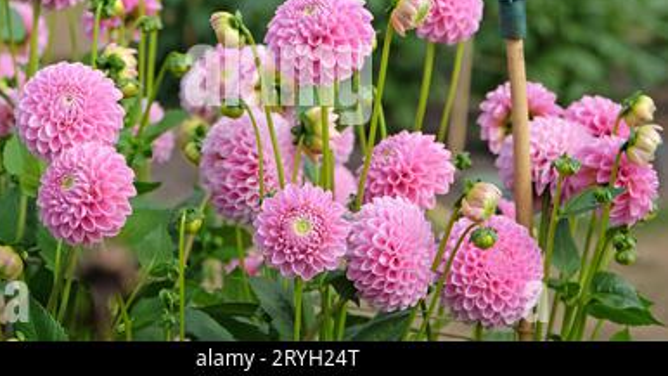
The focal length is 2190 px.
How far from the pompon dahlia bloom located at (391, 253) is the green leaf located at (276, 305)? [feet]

0.6 feet

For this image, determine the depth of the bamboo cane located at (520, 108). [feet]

5.9 feet

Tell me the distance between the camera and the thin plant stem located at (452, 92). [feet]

6.2 feet

